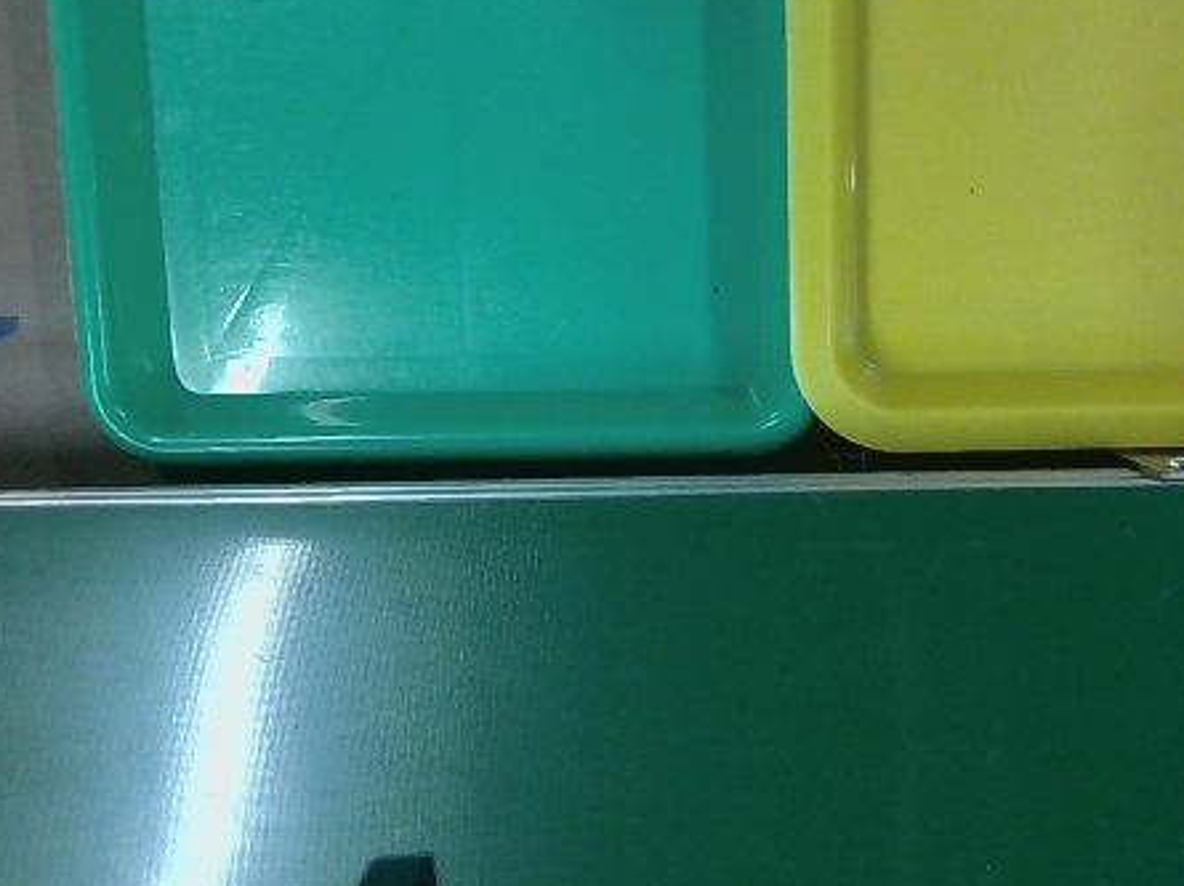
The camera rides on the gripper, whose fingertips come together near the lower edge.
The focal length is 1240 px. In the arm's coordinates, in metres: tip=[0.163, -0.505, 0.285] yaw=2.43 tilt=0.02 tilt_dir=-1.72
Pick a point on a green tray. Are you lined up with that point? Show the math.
Green tray: at (419, 70)
Where the gripper would land: (766, 554)
Error right in the image ≈ -0.115 m
Error up in the image ≈ 0.160 m
Image right, in the arm's axes = (cos(yaw), sin(yaw)) = (cos(2.43), sin(2.43)) = (-0.757, 0.653)
Image up, in the arm's axes = (-sin(yaw), cos(yaw)) = (-0.653, -0.757)
Move = error right × image right + error up × image up = -0.115 × (-0.757, 0.653) + 0.160 × (-0.653, -0.757) = (-0.017, -0.196) m
Goal = tip + move = (0.163, -0.505) + (-0.017, -0.196) = (0.146, -0.701) m
Length of the move = √((-0.017)² + (-0.196)²) = 0.197 m
Lined up (within 0.02 m)? 0.197 ≥ 0.02, so no
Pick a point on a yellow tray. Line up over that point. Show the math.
Yellow tray: at (1174, 78)
Where the gripper would land: (766, 554)
Error right in the image ≈ 0.143 m
Error up in the image ≈ 0.151 m
Image right, in the arm's axes = (cos(yaw), sin(yaw)) = (cos(2.43), sin(2.43)) = (-0.757, 0.653)
Image up, in the arm's axes = (-sin(yaw), cos(yaw)) = (-0.653, -0.757)
Move = error right × image right + error up × image up = 0.143 × (-0.757, 0.653) + 0.151 × (-0.653, -0.757) = (-0.207, -0.021) m
Goal = tip + move = (0.163, -0.505) + (-0.207, -0.021) = (-0.044, -0.526) m
Length of the move = √((-0.207)² + (-0.021)²) = 0.208 m
Lined up before the move (within 0.02 m)? 0.208 ≥ 0.02, so no
